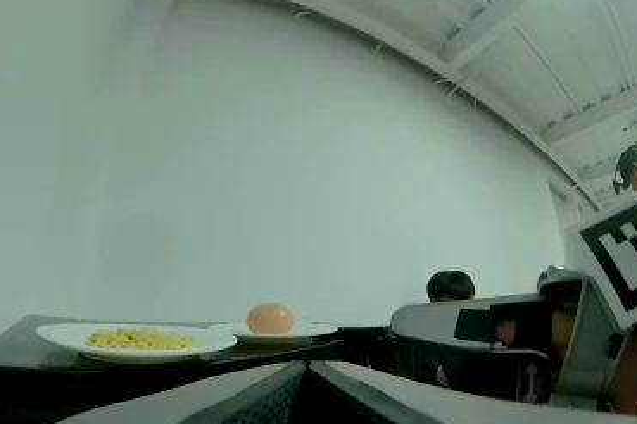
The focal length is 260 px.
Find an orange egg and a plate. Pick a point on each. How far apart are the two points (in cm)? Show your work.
Orange egg: pixel (270, 318), depth: about 27.4 cm
Plate: pixel (135, 357), depth: about 12.1 cm
Difference in the image plane: about 6.1 cm
Depth difference = 27.4 - 12.1 = 15.3 cm
Straight-line distance = sqrt(difference in the image plane^2 + depth difference^2) = sqrt(6.1^2 + 15.3^2) = 16.5 cm
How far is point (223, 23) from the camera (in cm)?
111.9
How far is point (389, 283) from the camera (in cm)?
112.4
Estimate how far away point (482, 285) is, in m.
1.379
